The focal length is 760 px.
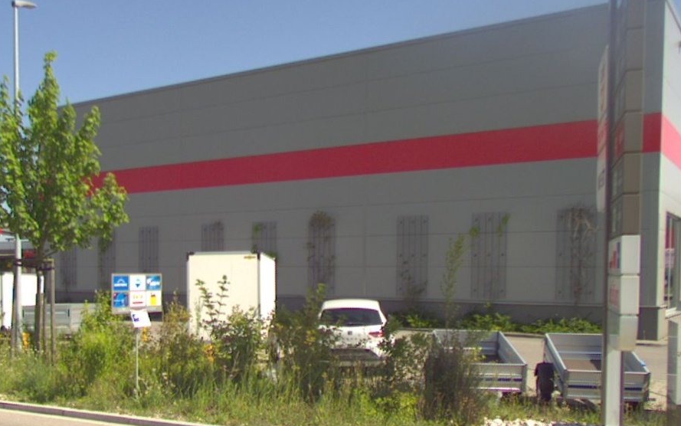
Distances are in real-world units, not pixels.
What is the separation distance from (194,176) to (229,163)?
69.6 inches

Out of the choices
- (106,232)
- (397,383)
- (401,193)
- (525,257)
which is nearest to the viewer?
(397,383)

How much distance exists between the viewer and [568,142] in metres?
23.4

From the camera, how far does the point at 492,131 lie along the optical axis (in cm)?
2443

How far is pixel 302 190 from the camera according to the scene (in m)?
27.4

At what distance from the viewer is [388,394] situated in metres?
8.84

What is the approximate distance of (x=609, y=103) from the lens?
9.91 metres

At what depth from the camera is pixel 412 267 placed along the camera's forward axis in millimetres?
25258

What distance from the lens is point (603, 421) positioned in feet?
34.3

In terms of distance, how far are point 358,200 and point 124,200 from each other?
13.6 m

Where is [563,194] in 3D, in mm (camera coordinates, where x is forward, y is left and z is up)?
(23378, -6206, 421)

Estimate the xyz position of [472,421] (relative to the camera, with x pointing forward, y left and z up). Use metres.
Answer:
(8.14, -1.36, -2.12)

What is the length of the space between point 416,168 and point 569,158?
4.50 meters

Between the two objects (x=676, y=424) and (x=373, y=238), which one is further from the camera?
(x=373, y=238)

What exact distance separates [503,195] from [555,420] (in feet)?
46.0

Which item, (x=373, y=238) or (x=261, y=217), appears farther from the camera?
(x=261, y=217)

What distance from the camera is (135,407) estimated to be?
8.93m

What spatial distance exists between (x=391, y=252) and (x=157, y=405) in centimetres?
1709

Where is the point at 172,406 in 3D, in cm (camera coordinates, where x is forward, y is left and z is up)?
(915, 206, -232)

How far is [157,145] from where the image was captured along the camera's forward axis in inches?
1205

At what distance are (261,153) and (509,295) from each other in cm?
1008

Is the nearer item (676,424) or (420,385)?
(420,385)

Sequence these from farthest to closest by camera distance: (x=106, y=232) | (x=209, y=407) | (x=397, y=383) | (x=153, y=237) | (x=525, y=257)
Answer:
(x=153, y=237) → (x=525, y=257) → (x=106, y=232) → (x=397, y=383) → (x=209, y=407)
